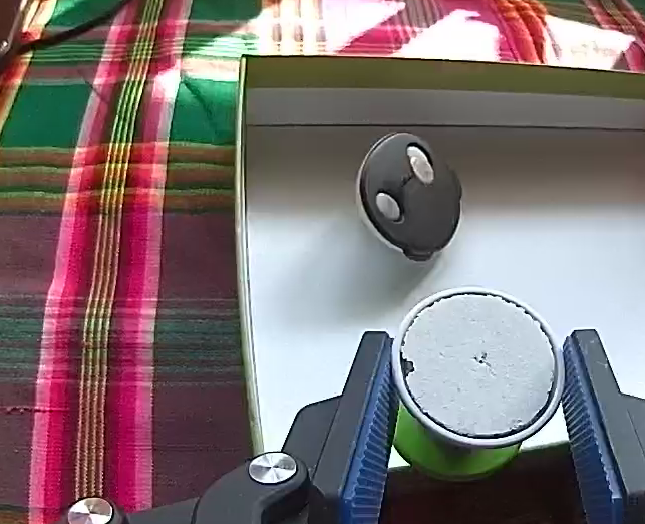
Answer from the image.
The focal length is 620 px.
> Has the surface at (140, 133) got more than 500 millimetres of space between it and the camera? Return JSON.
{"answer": false}
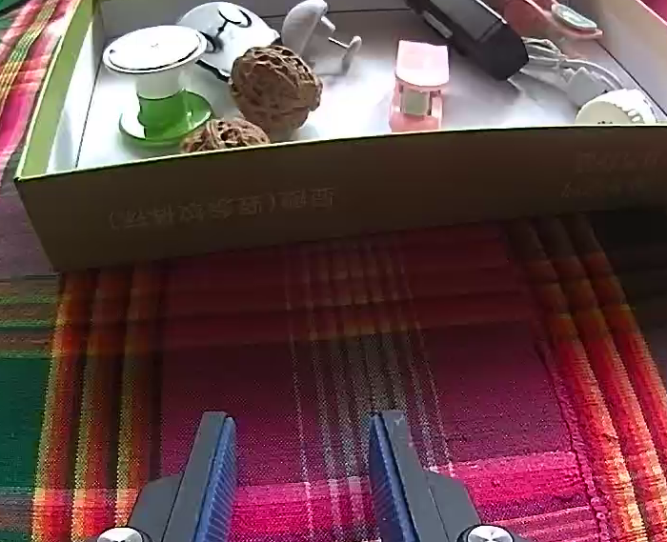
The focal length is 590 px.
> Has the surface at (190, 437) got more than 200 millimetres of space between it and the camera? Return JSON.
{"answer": false}
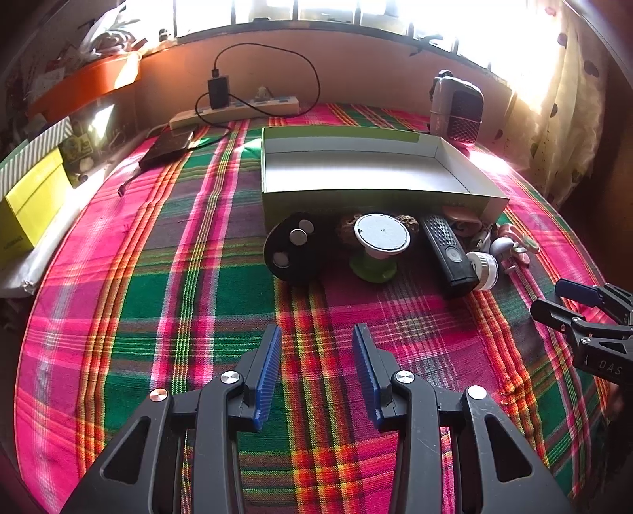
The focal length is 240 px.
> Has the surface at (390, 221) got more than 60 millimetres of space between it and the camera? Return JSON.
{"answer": true}
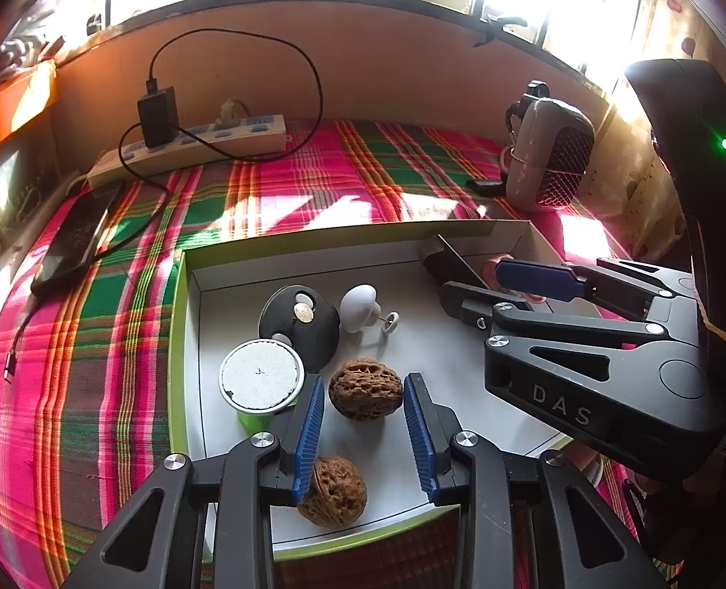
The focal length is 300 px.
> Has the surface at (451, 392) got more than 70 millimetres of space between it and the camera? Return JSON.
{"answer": true}
